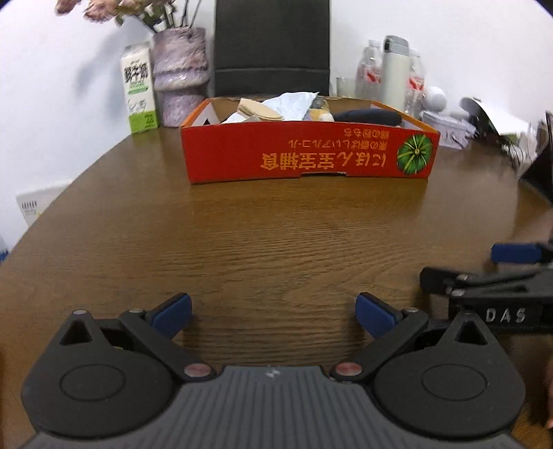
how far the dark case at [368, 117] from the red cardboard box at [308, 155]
146 millimeters.
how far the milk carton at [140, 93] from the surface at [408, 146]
558 millimeters.
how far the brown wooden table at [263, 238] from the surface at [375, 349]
148 millimeters.
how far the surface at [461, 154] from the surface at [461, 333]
527 millimeters.
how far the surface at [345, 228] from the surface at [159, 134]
458 millimeters.
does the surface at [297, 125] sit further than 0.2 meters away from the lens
Yes.
